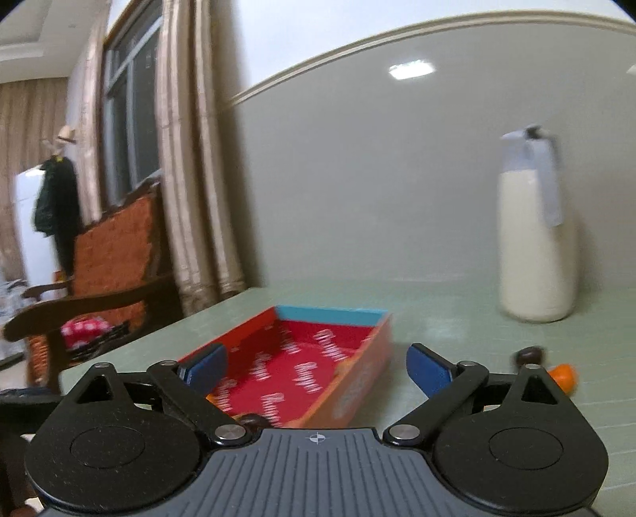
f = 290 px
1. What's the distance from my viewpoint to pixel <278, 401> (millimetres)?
I'd say 283 millimetres.
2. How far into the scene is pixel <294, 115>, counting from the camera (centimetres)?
Depth: 63.1 centimetres.
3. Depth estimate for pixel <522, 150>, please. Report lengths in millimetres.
Roughly 293 millimetres from the viewpoint.
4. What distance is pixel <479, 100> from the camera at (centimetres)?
The depth is 41.1 centimetres.
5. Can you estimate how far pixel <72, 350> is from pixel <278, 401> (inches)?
Approximately 31.3 inches.
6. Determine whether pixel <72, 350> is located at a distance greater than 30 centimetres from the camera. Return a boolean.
true
